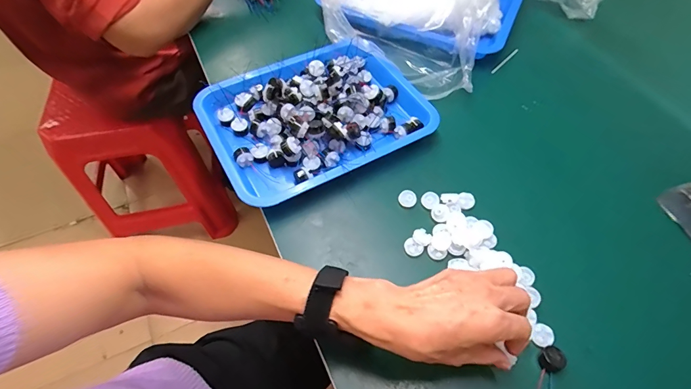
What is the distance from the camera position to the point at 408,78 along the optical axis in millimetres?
584

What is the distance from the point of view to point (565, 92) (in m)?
0.58

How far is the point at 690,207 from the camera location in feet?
1.50

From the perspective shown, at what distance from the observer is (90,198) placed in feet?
3.35

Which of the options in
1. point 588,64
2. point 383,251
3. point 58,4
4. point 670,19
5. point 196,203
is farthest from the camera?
point 196,203

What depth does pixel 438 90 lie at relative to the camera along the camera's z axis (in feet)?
1.87

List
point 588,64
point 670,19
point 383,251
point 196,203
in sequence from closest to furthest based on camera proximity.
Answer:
point 383,251, point 588,64, point 670,19, point 196,203

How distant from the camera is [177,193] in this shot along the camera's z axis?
56.33 inches

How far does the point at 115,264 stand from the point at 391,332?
0.21 metres

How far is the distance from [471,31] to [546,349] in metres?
0.45

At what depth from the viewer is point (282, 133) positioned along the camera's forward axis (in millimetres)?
492

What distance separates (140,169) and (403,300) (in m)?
1.43

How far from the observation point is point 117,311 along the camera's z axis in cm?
27.9

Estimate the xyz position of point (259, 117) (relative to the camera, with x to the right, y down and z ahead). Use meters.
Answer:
(-0.119, -0.108, 0.520)

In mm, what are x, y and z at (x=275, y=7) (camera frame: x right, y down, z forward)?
(-131, -351, 700)

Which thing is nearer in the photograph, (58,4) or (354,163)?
(354,163)

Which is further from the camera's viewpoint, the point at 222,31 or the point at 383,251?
the point at 222,31

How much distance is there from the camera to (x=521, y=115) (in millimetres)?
558

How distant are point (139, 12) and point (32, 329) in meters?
0.51

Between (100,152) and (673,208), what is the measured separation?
110.2cm

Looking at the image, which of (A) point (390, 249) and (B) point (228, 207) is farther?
(B) point (228, 207)

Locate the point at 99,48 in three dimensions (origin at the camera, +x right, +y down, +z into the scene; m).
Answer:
(-0.452, -0.267, 0.685)

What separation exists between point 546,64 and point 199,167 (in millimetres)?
894
